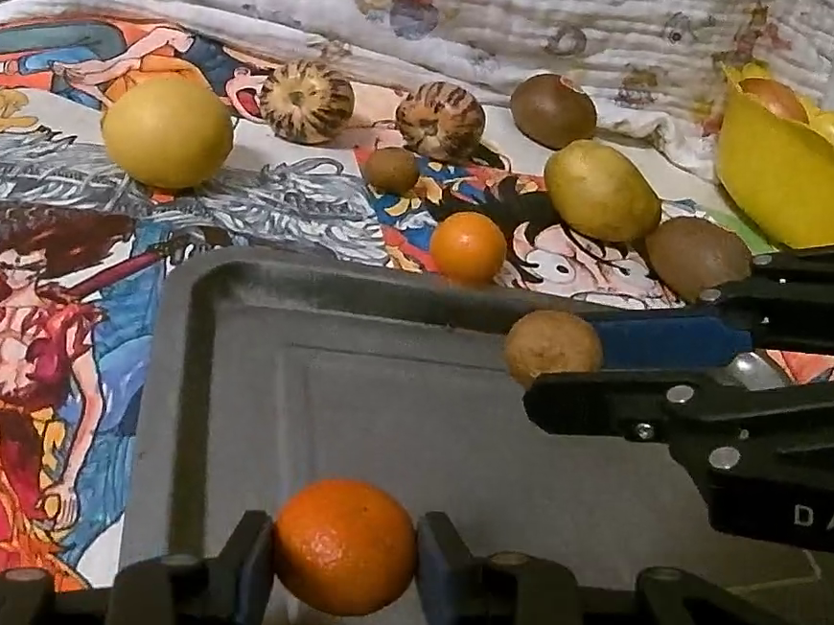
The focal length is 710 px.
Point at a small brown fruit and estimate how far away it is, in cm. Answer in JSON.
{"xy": [391, 169], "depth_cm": 37.2}
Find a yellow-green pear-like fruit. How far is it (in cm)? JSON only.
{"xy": [602, 190], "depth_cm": 37.2}
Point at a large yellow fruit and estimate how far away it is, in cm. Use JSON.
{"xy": [168, 132], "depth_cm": 31.1}
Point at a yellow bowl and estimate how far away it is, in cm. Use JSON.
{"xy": [799, 173], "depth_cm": 42.0}
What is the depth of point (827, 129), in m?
0.520
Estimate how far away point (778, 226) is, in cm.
46.0
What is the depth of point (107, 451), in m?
0.218
